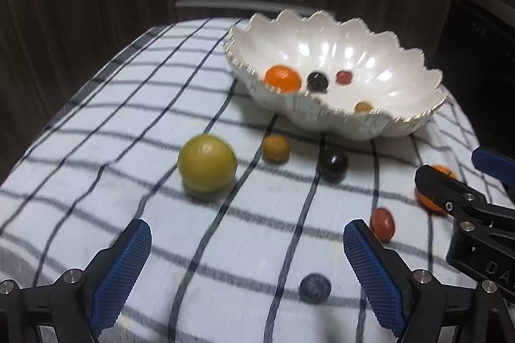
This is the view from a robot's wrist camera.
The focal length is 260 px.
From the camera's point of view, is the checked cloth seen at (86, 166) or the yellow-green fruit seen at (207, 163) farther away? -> Out of the yellow-green fruit seen at (207, 163) and the checked cloth seen at (86, 166), the one further from the camera is the checked cloth.
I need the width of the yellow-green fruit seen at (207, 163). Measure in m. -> To grasp the yellow-green fruit seen at (207, 163), the gripper must open about 0.046 meters.
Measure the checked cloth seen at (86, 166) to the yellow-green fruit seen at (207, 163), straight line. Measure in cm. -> The distance from the checked cloth seen at (86, 166) to the yellow-green fruit seen at (207, 163) is 13.7 centimeters.
